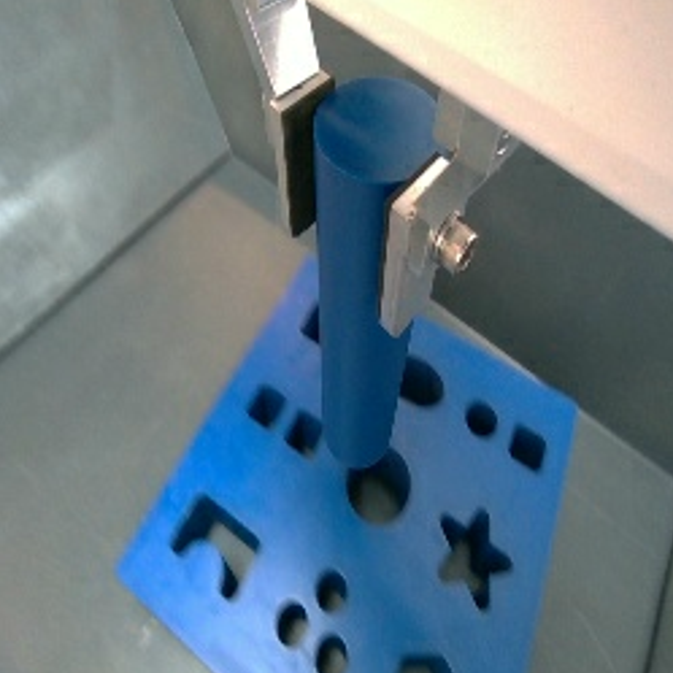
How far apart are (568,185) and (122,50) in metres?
0.447

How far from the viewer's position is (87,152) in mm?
424

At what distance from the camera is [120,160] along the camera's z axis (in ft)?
1.444

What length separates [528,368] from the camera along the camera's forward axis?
0.375m

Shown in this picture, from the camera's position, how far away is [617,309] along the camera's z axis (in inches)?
12.13

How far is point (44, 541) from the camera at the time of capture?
0.310m

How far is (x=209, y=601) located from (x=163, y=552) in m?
0.038

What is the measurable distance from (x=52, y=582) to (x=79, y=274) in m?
0.221

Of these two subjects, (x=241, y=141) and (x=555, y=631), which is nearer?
(x=555, y=631)

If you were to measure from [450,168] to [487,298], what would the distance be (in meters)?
0.287

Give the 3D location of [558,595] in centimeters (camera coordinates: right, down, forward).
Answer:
(15.5, 13.6, 29.4)

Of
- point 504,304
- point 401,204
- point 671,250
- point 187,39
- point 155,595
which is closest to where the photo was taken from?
point 401,204

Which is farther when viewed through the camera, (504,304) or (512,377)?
(504,304)

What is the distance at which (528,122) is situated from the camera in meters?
0.066

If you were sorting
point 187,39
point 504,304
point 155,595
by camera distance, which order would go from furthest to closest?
point 187,39
point 504,304
point 155,595

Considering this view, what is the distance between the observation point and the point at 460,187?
4.18 inches

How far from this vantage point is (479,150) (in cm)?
9.8

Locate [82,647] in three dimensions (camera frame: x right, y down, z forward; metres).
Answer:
(-0.172, 0.158, 0.281)

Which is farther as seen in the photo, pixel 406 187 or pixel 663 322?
pixel 663 322

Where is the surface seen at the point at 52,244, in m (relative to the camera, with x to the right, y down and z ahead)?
(-0.276, -0.067, 0.404)

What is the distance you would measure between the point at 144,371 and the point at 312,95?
30.7 centimetres

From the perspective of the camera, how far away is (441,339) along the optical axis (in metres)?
0.329

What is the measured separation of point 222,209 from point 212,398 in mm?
179
